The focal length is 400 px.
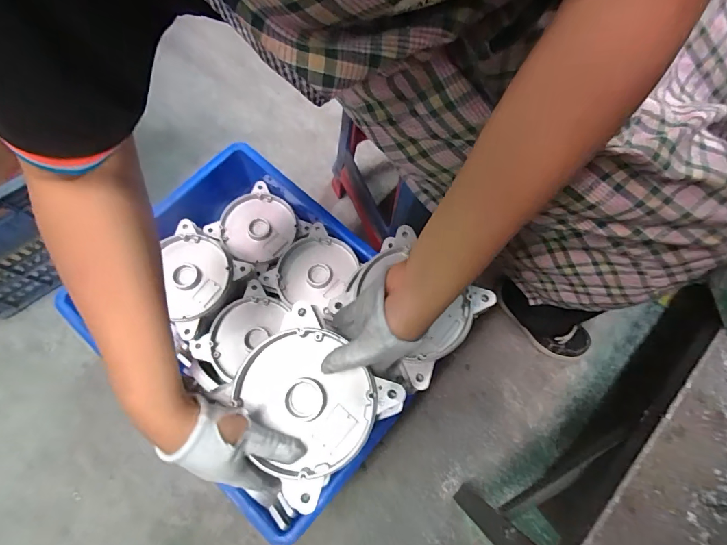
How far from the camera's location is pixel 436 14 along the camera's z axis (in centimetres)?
26.6

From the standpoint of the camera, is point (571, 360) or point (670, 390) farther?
point (571, 360)

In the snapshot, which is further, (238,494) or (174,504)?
(174,504)

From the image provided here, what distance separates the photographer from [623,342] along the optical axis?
0.94 meters

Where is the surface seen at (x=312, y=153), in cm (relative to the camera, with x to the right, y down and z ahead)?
(-14.1, -33.2, 110.3)

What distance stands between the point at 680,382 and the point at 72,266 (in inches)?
25.07

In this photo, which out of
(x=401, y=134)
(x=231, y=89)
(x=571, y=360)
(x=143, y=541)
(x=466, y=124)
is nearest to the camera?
(x=466, y=124)

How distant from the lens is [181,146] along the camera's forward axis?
41.67 inches

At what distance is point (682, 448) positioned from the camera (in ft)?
1.43

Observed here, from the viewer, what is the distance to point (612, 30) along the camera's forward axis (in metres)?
0.22

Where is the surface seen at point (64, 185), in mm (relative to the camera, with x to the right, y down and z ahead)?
(-234, -68, 311)

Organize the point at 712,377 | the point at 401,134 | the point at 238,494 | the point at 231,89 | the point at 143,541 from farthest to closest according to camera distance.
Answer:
the point at 231,89 → the point at 143,541 → the point at 238,494 → the point at 712,377 → the point at 401,134

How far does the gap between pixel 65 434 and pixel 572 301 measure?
3.483 ft

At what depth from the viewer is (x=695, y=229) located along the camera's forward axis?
437 millimetres

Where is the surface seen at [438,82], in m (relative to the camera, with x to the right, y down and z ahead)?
(0.062, -0.159, 0.331)

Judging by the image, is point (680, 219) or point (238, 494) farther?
point (238, 494)

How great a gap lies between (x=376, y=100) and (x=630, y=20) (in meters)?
0.21

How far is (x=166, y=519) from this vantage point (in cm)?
82.0

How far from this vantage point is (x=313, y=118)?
1.13m

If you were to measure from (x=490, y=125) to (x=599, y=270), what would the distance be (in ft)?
1.23

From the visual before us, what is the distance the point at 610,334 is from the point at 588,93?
2.903ft

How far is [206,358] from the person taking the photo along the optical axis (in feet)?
2.02

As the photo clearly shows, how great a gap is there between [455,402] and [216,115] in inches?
39.74
